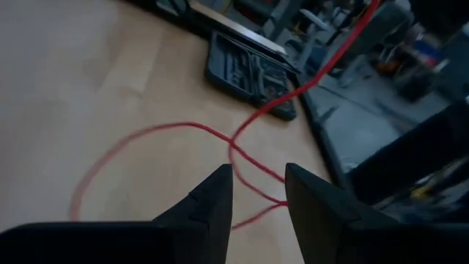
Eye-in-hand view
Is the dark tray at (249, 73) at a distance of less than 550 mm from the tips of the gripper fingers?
Yes.
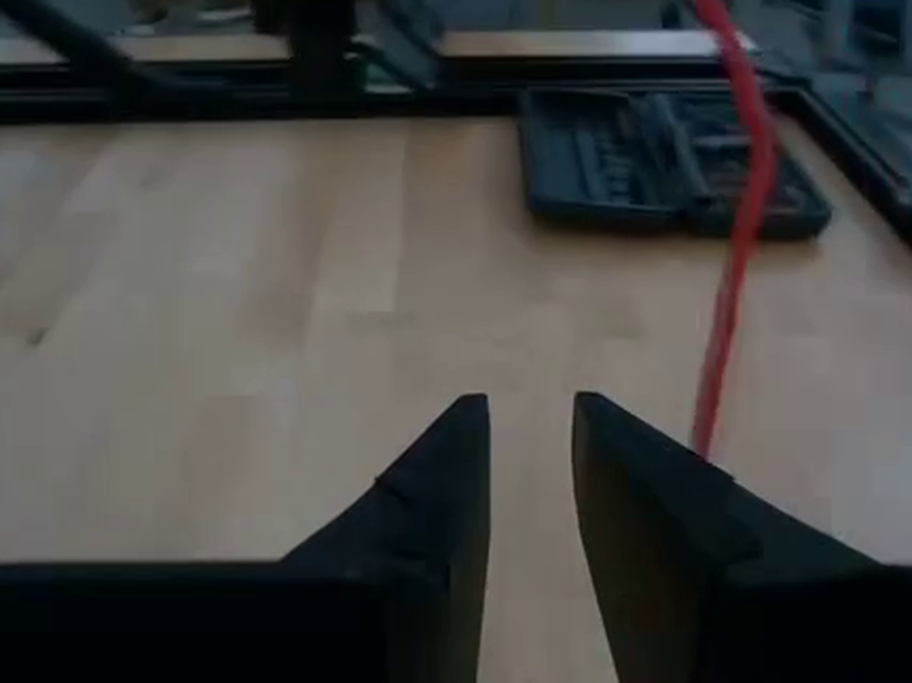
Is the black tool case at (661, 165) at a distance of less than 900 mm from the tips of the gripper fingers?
Yes.
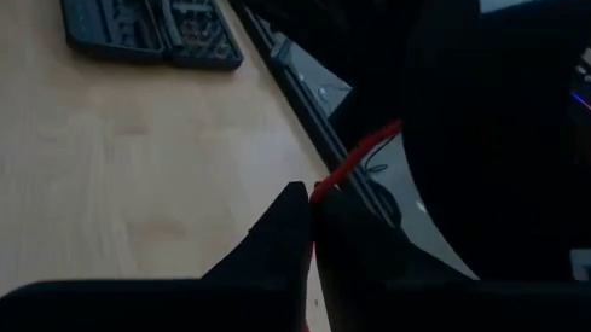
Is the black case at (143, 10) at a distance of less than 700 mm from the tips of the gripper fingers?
Yes.
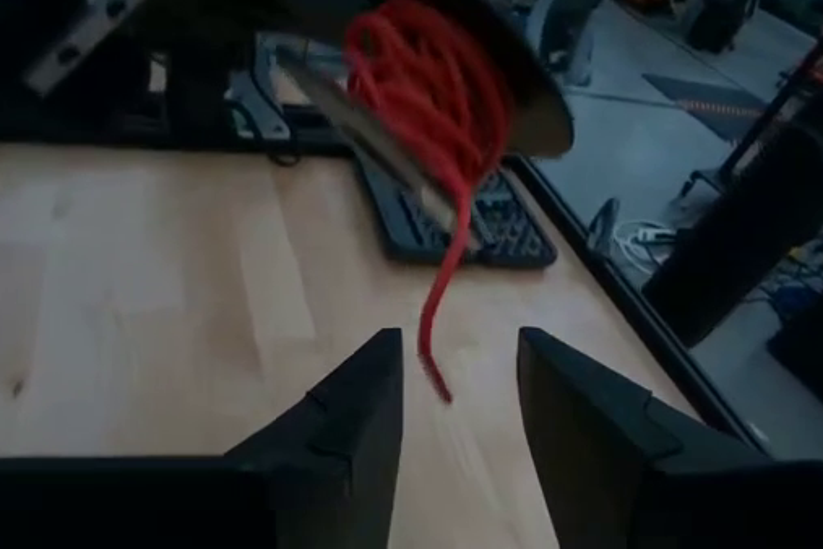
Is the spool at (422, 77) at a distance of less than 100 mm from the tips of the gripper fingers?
Yes.
